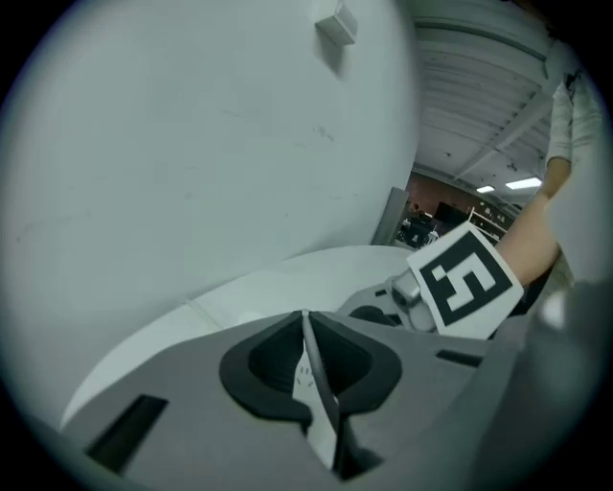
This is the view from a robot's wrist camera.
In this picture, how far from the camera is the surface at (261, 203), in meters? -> Roughly 0.256 m from the viewpoint.
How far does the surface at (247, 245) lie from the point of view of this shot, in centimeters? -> 27.3 cm from the camera.
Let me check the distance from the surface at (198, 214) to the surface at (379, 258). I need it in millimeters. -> About 547 mm.
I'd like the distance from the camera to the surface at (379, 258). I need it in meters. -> Roughly 0.504 m.
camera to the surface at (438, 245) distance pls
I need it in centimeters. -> I'd say 9.2 cm.
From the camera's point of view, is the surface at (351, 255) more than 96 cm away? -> no
